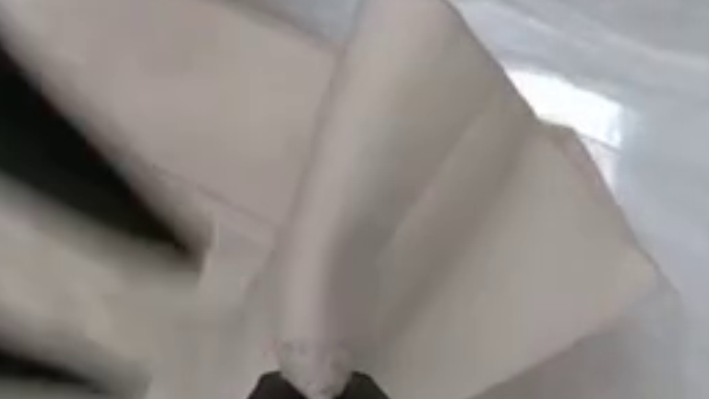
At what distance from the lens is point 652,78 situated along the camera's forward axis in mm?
197

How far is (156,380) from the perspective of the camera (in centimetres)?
20.6

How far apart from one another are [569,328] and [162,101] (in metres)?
0.108

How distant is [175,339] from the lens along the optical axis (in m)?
0.206

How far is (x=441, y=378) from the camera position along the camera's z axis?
0.586ft

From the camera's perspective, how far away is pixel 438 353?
178 millimetres

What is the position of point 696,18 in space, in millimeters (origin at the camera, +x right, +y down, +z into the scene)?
(68, -36, 196)

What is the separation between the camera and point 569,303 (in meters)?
0.185

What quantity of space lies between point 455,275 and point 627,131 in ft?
0.160

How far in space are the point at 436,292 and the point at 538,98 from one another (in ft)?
0.169

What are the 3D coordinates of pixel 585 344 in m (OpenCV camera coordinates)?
(0.047, 0.030, 0.193)

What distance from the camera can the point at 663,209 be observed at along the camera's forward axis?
0.193 meters

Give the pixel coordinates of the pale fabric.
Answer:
[444, 203]

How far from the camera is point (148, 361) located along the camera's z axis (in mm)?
208

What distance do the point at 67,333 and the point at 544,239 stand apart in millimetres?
116
